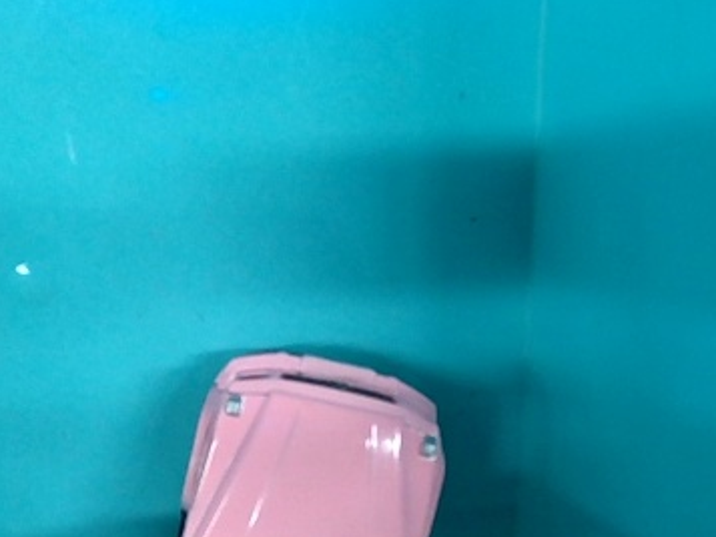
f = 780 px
How far back is pixel 398,97 relative to pixel 708,493, as seen by the camera?
About 0.039 metres
Quick one: depth of pixel 520,469?
About 0.191 metres
How far is pixel 251,121 from where the picture was taken?
About 0.160 metres
